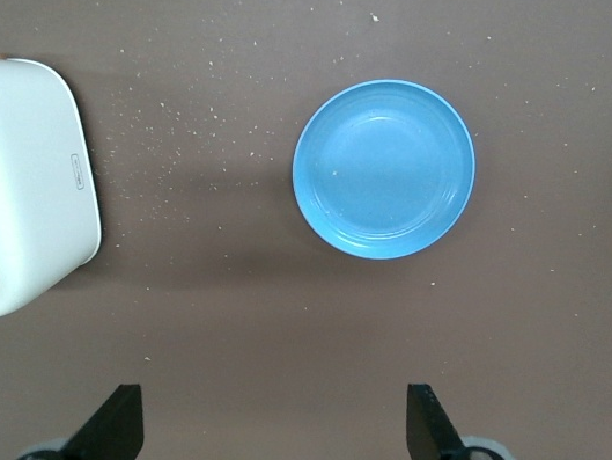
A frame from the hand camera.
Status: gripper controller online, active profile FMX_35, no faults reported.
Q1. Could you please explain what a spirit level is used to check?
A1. A spirit level is used to check whether a surface is perfectly horizontal or vertical.

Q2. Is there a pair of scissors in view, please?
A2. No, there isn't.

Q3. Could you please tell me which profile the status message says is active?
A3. The active profile is FMX_35.

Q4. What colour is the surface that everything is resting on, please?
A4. Greyish brown.

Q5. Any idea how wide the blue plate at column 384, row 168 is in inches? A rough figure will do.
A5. 8 inches

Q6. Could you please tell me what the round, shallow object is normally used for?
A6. It is normally used for serving or holding food.

